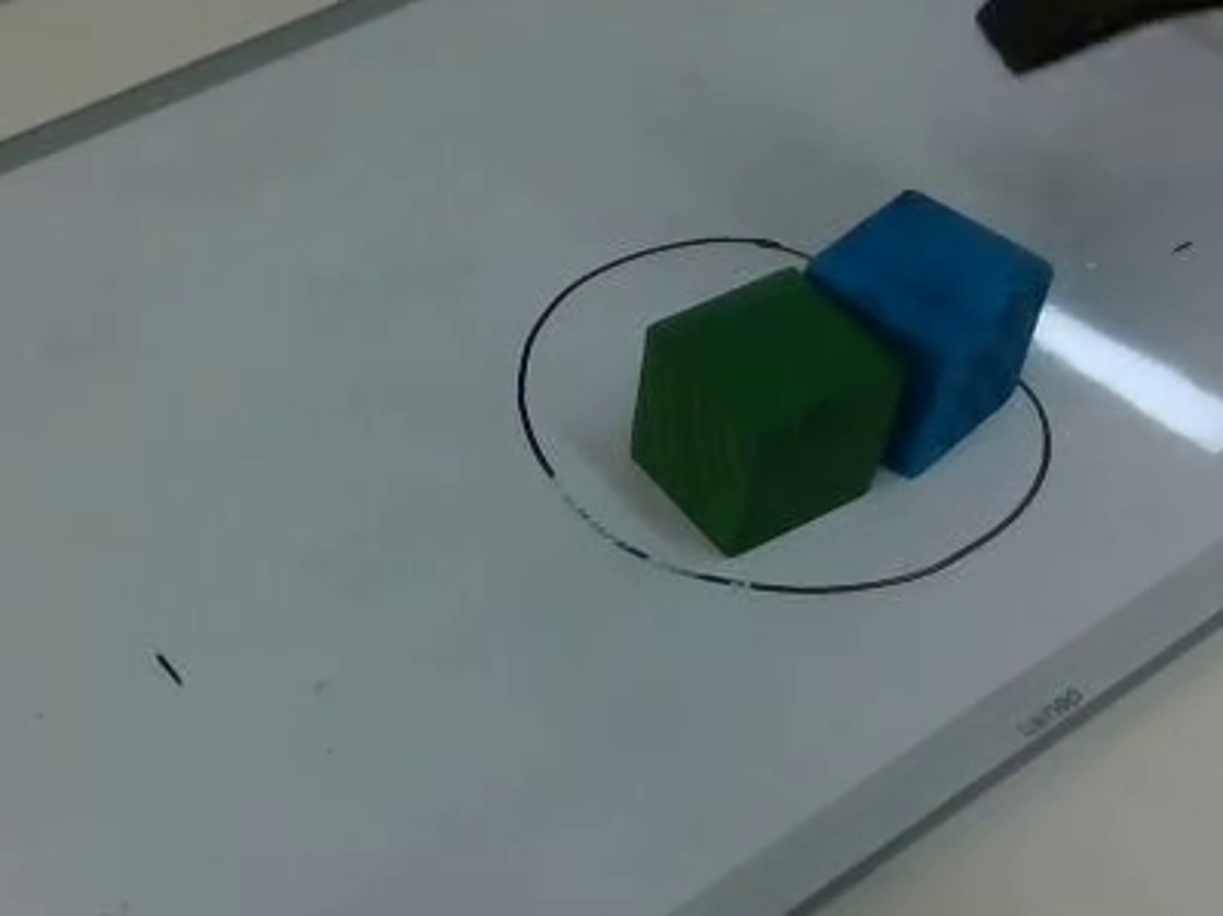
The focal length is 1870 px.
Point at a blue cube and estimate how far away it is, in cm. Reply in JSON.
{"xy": [939, 317], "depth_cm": 50.4}
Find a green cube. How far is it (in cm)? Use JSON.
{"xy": [761, 415], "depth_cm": 48.3}
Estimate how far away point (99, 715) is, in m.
0.490
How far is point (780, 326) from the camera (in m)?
0.504
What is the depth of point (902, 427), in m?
0.525
